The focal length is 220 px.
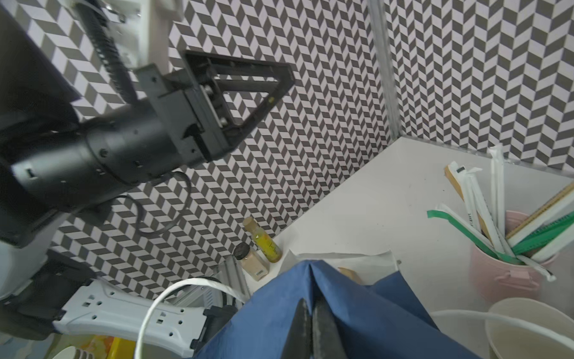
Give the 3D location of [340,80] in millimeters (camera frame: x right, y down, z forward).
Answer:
(175, -296, 698)

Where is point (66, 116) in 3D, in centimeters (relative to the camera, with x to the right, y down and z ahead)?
(-16.3, -4.3, 16.6)

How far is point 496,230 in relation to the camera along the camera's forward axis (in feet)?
0.985

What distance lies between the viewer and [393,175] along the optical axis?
65.0 centimetres

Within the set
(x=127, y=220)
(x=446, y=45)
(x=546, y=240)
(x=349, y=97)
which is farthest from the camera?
(x=349, y=97)

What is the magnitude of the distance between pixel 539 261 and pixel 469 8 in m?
0.455

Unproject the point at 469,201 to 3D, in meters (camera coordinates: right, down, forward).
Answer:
(0.265, 0.030, 0.302)

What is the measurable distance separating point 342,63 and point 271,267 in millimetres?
612

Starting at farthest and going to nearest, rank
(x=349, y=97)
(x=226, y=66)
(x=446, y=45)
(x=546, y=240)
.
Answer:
(x=349, y=97)
(x=446, y=45)
(x=546, y=240)
(x=226, y=66)

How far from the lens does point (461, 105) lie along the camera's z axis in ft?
1.751

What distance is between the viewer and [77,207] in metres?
0.182

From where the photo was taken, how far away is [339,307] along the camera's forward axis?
0.259ft

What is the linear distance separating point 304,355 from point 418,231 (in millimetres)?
518

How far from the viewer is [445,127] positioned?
598mm

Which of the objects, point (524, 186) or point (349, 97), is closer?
point (524, 186)

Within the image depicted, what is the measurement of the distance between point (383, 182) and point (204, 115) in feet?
1.985

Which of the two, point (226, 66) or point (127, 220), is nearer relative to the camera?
point (226, 66)

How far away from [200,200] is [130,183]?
0.471 meters

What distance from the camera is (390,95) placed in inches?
28.27

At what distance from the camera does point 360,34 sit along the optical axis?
67.0cm

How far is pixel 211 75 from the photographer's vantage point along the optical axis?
0.534 feet

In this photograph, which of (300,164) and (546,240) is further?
(300,164)

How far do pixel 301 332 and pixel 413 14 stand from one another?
696mm
